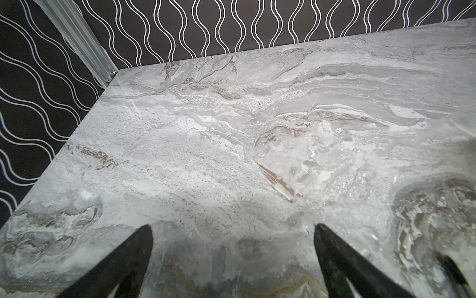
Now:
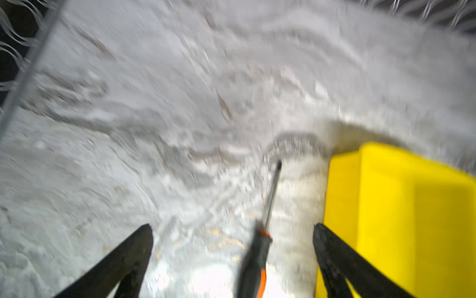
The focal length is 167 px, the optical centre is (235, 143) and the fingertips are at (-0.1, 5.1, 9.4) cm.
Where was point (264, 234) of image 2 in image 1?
out of view
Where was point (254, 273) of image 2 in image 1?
out of view
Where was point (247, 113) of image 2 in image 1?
[315, 178]
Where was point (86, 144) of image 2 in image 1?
out of view
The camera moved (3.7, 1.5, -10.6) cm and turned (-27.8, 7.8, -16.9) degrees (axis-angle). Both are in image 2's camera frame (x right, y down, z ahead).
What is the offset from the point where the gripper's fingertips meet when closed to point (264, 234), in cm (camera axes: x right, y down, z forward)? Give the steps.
In image 1: out of view, so can't triangulate
Estimated depth ~ 23.7 cm
Right of the camera ~ 4.1 cm
Down from the camera ~ 12.1 cm
Offset = (right, down, depth) - fingertips = (4.1, 12.1, 23.7) - (-0.1, 5.1, 9.4) = (4.2, 7.0, 14.3) cm
Between the fingers? no
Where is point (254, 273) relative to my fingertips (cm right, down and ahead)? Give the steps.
In image 1: out of view, so can't triangulate
Estimated depth ~ 21.6 cm
Right of the camera ~ 2.4 cm
Down from the camera ~ 15.7 cm
Offset = (right, down, depth) - fingertips = (2.4, 15.7, 21.6) - (-0.1, 5.1, 9.4) = (2.5, 10.6, 12.2) cm
Between the fingers? no
